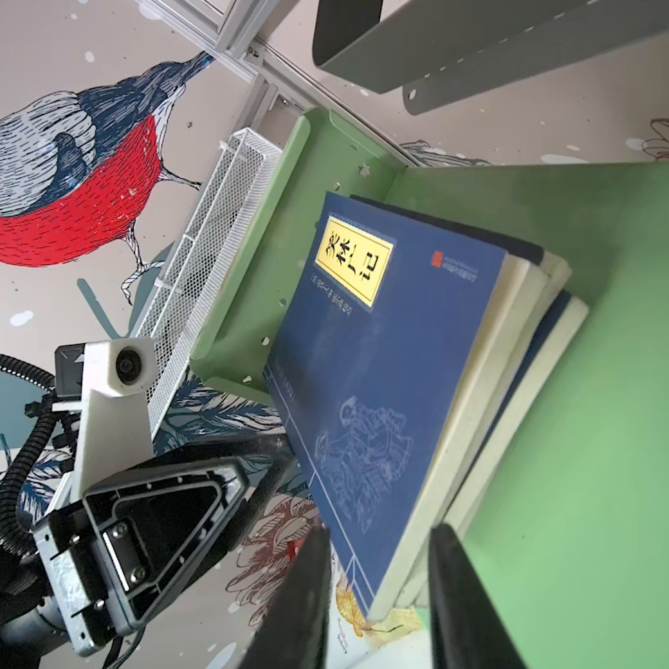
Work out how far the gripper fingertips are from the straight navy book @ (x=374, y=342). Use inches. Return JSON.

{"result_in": 4.1}

